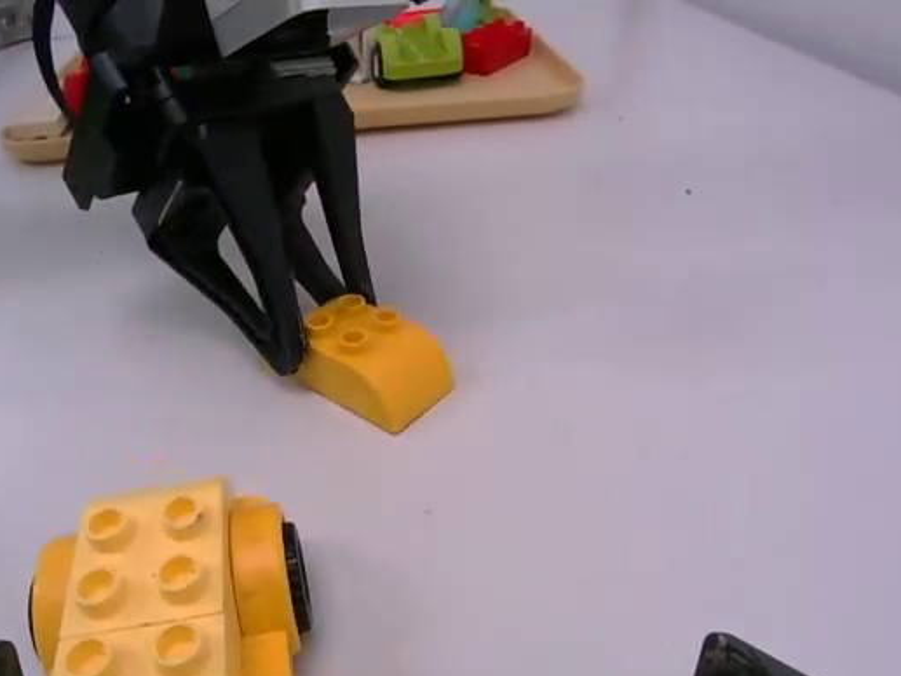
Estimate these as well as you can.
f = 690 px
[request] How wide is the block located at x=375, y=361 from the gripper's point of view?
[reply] 0.036 metres
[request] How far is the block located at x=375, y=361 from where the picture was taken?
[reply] 0.222 metres
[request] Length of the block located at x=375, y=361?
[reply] 0.052 metres
